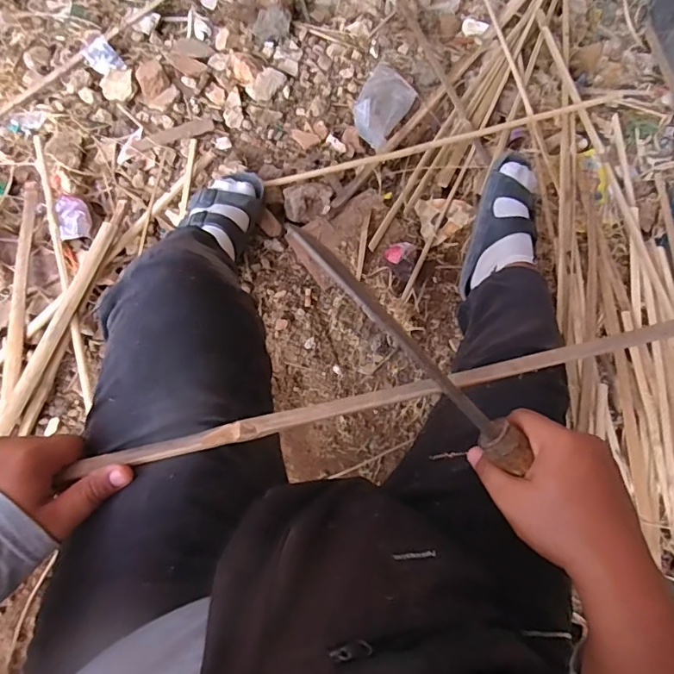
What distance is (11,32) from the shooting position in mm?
1059

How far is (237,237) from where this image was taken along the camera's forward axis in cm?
83.6

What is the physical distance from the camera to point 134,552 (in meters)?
0.368

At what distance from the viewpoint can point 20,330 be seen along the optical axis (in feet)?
2.610

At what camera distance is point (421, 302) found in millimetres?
898

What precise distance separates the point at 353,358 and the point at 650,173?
671 mm

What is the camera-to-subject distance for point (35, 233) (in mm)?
889

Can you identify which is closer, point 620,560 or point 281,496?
point 620,560

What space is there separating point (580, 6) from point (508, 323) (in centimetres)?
94.7

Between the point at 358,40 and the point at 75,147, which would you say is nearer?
the point at 75,147

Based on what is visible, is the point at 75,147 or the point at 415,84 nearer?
the point at 75,147

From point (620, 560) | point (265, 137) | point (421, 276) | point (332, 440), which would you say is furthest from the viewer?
point (265, 137)

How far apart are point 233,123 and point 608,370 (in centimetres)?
83.5

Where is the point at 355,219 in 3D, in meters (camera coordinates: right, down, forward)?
(0.034, -0.217, 0.924)

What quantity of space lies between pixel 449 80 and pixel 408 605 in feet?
3.413

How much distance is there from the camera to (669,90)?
3.245 feet

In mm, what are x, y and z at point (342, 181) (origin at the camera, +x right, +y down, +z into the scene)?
(11, -297, 955)

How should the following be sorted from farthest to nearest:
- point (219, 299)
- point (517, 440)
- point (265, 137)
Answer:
1. point (265, 137)
2. point (219, 299)
3. point (517, 440)

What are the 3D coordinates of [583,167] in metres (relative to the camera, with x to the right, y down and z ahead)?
(0.467, -0.321, 0.947)

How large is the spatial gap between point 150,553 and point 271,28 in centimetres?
107.8

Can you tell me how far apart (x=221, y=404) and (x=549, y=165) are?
0.811 m

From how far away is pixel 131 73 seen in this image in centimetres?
100.5

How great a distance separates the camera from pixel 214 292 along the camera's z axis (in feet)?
1.388
